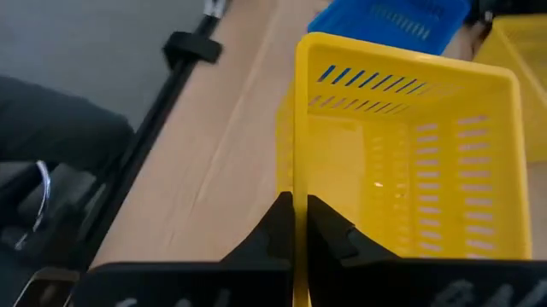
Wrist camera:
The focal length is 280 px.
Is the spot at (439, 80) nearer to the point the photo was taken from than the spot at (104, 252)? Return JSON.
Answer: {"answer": true}
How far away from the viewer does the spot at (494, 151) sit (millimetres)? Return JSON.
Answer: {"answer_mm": 134}
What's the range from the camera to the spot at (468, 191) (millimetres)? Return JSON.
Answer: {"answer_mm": 143}
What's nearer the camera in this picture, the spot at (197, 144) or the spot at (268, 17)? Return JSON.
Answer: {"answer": "spot at (197, 144)"}
